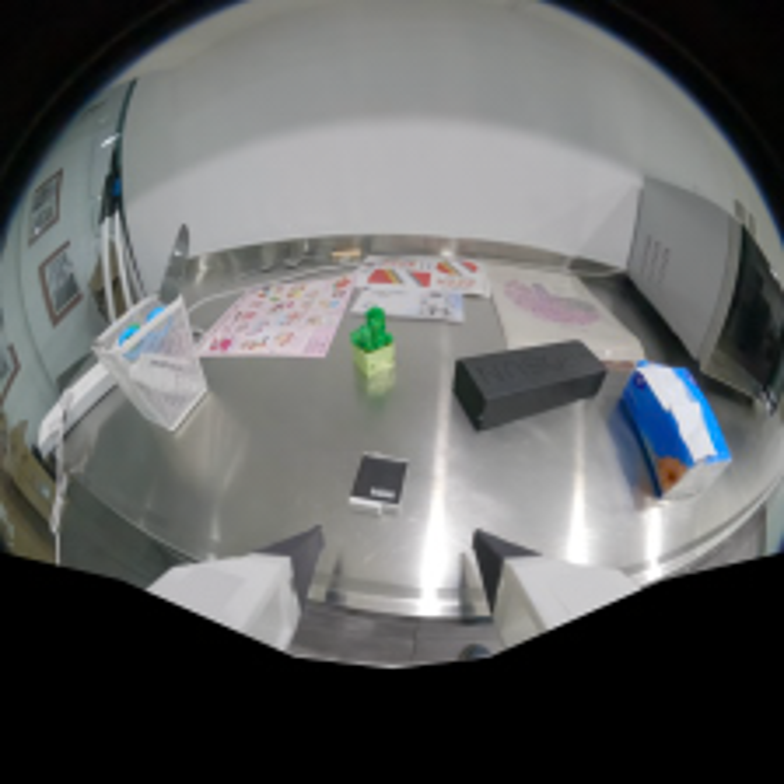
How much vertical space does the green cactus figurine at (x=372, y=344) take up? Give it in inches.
2 inches

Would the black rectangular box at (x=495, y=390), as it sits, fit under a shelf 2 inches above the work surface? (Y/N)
Y

